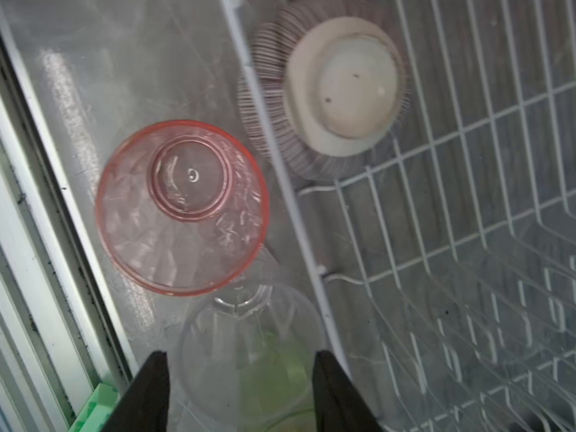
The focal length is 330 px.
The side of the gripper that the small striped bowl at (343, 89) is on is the right.
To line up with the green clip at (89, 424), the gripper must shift left.
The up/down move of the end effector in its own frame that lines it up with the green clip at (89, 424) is 0.184 m down.
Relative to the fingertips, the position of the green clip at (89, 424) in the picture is lower.
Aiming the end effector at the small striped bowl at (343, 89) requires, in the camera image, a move up.
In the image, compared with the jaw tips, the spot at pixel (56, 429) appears lower.
